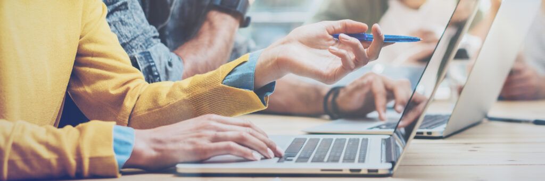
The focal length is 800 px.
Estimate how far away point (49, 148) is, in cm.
98.6
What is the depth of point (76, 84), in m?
1.268
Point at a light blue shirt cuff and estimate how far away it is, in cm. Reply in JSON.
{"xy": [248, 77], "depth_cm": 122.4}
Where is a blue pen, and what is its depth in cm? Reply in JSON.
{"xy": [386, 38], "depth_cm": 108.8}
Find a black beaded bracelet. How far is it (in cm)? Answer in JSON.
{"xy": [334, 104], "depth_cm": 175.2}
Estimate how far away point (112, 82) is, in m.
1.257
